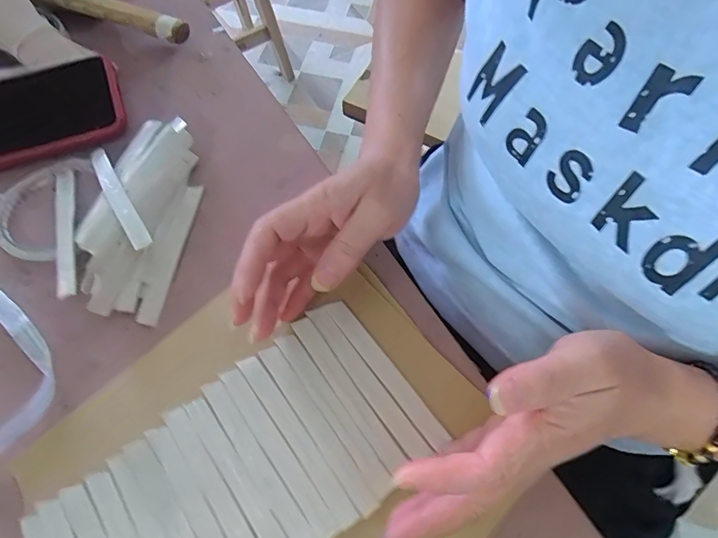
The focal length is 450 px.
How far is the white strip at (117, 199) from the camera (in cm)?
33.5
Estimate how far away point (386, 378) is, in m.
0.29
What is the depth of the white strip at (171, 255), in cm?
33.0
